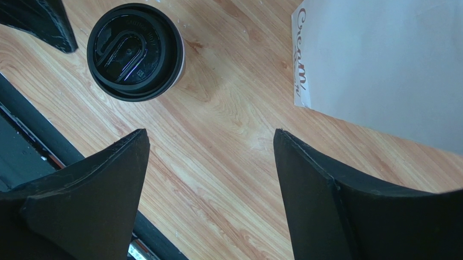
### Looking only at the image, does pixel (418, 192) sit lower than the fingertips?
Yes.

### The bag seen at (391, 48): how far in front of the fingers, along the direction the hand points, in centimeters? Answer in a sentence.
The along-axis distance from the fingertips to the bag seen at (391, 48) works out to 2.5 cm.

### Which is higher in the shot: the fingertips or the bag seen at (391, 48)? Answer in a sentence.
The bag seen at (391, 48) is higher in the shot.

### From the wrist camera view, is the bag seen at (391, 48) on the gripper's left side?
No

